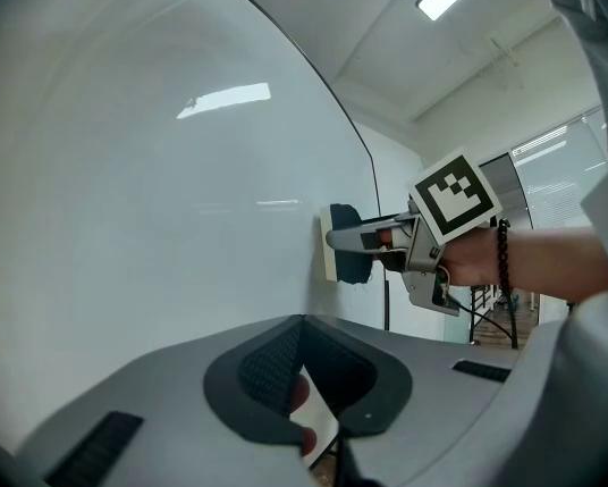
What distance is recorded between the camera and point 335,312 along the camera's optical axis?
282mm

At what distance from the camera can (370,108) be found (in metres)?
1.83

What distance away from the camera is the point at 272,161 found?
18.8 centimetres

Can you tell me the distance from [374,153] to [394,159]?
29.0 centimetres

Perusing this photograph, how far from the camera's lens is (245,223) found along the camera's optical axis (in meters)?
0.15

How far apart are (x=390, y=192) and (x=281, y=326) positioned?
1.51 m

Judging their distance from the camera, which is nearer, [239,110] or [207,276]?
[207,276]

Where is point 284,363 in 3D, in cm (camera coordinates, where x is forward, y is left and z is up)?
(8.7, 1.1, -6.8)

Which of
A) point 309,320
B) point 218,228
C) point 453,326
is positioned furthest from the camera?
point 453,326

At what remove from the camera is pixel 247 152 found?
15.8 cm

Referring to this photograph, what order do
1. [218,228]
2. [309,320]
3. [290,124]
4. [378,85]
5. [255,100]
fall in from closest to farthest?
[309,320]
[218,228]
[255,100]
[290,124]
[378,85]

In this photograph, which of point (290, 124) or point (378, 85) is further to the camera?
point (378, 85)

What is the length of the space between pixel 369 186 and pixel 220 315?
0.66m

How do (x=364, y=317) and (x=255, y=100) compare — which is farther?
(x=364, y=317)

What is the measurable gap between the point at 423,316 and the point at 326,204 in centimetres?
141.7

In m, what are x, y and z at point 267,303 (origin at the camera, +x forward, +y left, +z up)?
(0.165, 0.037, -0.060)

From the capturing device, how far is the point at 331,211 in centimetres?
22.8

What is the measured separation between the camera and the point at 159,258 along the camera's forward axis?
93mm

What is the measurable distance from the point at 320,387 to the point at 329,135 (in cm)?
42.8

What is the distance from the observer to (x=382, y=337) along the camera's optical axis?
76 mm

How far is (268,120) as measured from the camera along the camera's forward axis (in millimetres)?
186

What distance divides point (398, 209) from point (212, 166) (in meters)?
1.49

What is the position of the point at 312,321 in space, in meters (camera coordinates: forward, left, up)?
(0.099, -0.005, -0.047)
